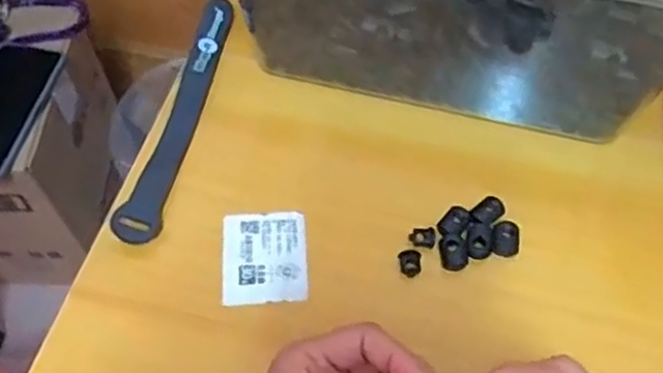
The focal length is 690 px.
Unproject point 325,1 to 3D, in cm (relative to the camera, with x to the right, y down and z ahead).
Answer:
(-0.3, -11.2, 42.2)

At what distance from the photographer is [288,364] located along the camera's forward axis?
1.075 ft

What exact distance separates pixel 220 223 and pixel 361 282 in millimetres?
94

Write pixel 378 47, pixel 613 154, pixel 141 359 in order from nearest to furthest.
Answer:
pixel 141 359, pixel 378 47, pixel 613 154

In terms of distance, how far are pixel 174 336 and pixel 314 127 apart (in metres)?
0.180

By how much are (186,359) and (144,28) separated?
27.68 inches

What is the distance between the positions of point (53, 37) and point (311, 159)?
1.530 feet

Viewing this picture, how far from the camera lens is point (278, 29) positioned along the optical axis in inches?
16.95

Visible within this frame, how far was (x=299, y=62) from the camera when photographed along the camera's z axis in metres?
0.450

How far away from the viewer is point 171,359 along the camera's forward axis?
37.4 centimetres

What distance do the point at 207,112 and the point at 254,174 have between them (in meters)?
0.058

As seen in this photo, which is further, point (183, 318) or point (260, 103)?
point (260, 103)

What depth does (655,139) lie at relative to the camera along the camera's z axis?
1.496ft

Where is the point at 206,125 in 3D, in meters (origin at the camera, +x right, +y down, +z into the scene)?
(-0.084, -0.041, 0.468)

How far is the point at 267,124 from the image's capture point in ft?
1.585

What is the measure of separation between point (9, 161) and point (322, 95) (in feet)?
1.259

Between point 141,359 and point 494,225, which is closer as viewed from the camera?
point 141,359

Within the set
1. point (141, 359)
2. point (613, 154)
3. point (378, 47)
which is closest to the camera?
point (141, 359)

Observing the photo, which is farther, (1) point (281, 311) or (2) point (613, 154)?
(2) point (613, 154)

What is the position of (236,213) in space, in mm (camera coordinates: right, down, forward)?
(-59, 17, 429)

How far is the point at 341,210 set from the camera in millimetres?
433

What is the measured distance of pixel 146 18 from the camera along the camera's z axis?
3.163 ft

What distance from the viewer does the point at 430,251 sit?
41.4 cm
